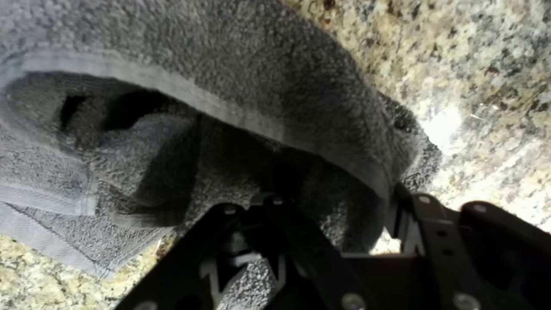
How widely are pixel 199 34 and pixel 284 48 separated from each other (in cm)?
3.1

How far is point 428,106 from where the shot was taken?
20.9 cm

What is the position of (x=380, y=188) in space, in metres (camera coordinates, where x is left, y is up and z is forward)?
(-0.043, -0.013, 0.130)

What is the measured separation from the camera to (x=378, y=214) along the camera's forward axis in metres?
0.14

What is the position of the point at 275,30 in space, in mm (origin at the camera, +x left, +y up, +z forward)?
(1, 46, 115)

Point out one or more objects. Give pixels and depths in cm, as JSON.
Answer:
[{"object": "crumpled grey towel", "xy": [241, 56], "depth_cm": 11.4}, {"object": "speckled counter", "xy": [478, 51], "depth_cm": 19.2}]

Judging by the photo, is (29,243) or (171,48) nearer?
(171,48)

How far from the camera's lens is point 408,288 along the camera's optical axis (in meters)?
0.08

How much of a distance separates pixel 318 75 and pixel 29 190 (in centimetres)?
23.5

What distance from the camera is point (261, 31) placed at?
0.377ft

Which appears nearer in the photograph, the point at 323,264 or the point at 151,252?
the point at 323,264

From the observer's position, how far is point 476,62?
195 mm

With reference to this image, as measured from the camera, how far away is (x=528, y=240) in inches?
3.97

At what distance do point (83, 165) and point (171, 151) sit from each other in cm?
9.1

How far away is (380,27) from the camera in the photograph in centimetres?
18.6

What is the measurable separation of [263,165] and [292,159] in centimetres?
1.5

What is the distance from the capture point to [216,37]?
11.2 centimetres

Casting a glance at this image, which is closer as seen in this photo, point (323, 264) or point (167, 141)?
point (323, 264)
